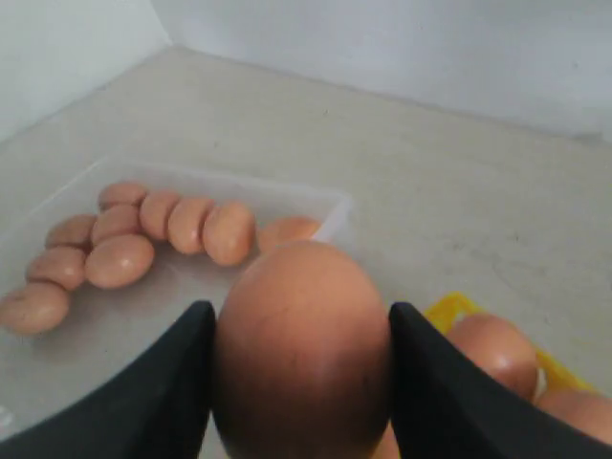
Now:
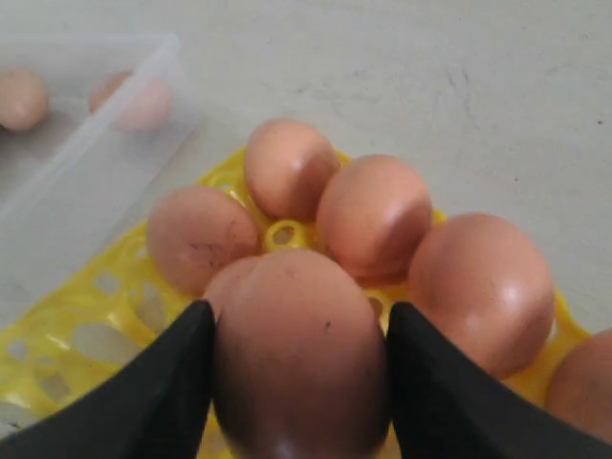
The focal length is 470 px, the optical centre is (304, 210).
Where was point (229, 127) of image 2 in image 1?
[386, 275]
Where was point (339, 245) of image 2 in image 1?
out of view
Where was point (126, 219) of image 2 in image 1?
hidden
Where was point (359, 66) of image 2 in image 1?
[517, 229]
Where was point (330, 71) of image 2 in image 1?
[486, 230]
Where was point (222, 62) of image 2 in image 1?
[372, 204]
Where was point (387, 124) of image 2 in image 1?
[557, 301]
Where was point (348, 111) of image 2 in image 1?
[511, 278]
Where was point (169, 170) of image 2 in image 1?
hidden
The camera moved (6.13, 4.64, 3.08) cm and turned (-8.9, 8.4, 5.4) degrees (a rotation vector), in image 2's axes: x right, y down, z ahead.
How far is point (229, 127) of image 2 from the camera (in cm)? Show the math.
Same point in image 1: (386, 275)
Lens distortion: small
Without the rotation = (386, 275) rotated by (8.9, -8.4, -5.4) degrees = (318, 197)
Disparity in x = 318 - 229 = 89 px
Pixels from centre = 318 - 304 = 14 px
Depth = (focal length * move right - pixels from centre * move ahead) / disparity = (470 * 6.13 - 14 * 3.08) / 89 = (2881.1 - 43.12) / 89 = 2837.98 / 89 = 31.9 cm
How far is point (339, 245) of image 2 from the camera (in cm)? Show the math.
Same point in image 1: out of view, so can't triangulate
Depth by eye: about 16.1 cm
